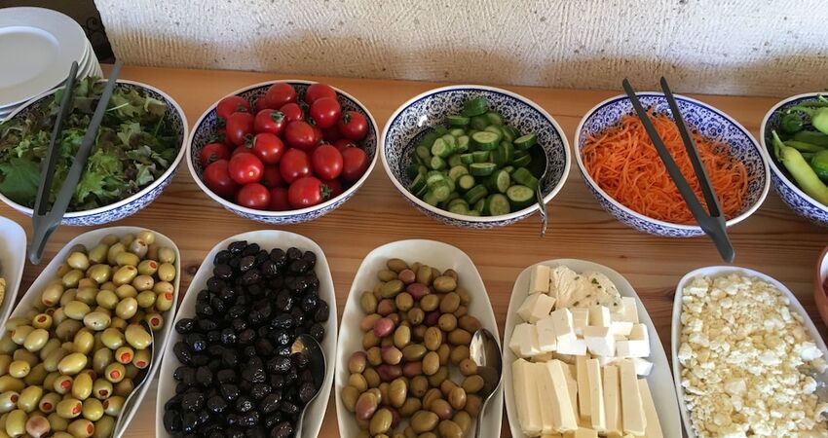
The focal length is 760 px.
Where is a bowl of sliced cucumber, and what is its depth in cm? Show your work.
Pixel: (473, 155)
Endpoints: (380, 143), (569, 164)
Size in pixels = √((569 - 380)² + (164 - 143)²) = 190 px
Actual size ≈ 24.8 cm
Distance from the camera = focal length × actual size / size in pixels = 760 × 24.8 / 190 = 99.2 cm
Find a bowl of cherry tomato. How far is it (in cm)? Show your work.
Pixel: (282, 150)
Endpoints: (187, 160), (376, 140)
Size in pixels = √((376 - 187)² + (160 - 140)²) = 190 px
Actual size ≈ 23.7 cm
Distance from the camera = focal length × actual size / size in pixels = 760 × 23.7 / 190 = 94.8 cm
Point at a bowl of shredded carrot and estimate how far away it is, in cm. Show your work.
Pixel: (649, 178)
Endpoints: (577, 149), (770, 178)
Size in pixels = √((770 - 577)² + (178 - 149)²) = 195 px
Actual size ≈ 25.0 cm
Distance from the camera = focal length × actual size / size in pixels = 760 × 25.0 / 195 = 97.4 cm
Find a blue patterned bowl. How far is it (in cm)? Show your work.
Pixel: (694, 122)
Endpoints: (575, 141), (768, 170)
Size in pixels = √((768 - 575)² + (170 - 141)²) = 195 px
Actual size ≈ 25.7 cm
Distance from the camera = focal length × actual size / size in pixels = 760 × 25.7 / 195 = 100.2 cm
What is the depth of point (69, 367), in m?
0.804
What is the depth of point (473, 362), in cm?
83.4
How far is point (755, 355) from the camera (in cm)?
83.0
